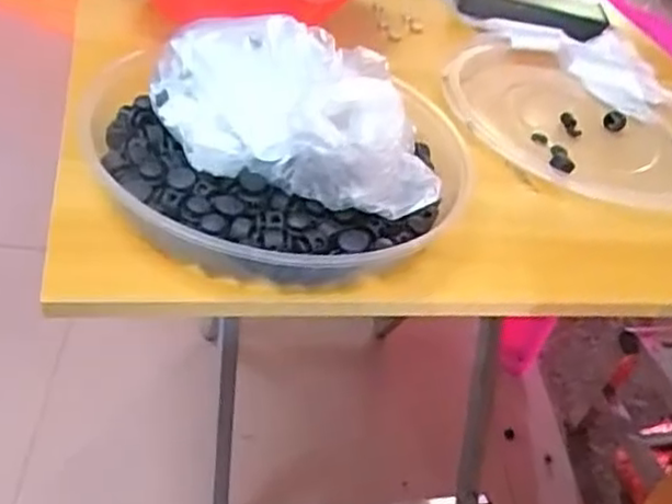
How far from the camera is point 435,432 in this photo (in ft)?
3.374

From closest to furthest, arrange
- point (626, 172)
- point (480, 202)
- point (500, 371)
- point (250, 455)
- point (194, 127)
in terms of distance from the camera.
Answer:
point (194, 127) → point (480, 202) → point (626, 172) → point (250, 455) → point (500, 371)

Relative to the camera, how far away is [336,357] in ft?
3.698

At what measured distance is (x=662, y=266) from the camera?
1.771ft

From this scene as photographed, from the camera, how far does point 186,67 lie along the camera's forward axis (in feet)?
1.532

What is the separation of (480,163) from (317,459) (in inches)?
23.62

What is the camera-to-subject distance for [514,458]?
40.37 inches

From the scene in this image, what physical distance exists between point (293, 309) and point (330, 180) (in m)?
0.076

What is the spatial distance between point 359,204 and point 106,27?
0.369 m

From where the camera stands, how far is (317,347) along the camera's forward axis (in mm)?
1134

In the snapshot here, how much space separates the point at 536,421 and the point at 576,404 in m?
0.078

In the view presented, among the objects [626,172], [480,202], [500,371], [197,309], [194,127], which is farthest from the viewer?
[500,371]

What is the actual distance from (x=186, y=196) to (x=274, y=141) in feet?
0.193

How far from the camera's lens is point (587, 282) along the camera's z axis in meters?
0.517

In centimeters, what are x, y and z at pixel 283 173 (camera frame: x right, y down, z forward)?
(-2.9, -4.4, 42.1)

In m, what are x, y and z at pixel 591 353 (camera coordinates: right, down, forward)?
(0.414, 0.163, 1.241)

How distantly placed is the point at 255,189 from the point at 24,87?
4.266 feet

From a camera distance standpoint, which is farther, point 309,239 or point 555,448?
point 555,448

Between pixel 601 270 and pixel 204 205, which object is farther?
pixel 601 270

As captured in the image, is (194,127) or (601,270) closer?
(194,127)

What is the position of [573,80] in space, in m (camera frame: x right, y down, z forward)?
(0.217, -0.157, 0.686)

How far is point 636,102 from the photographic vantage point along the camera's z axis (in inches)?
27.14

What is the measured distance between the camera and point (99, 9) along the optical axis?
665 millimetres
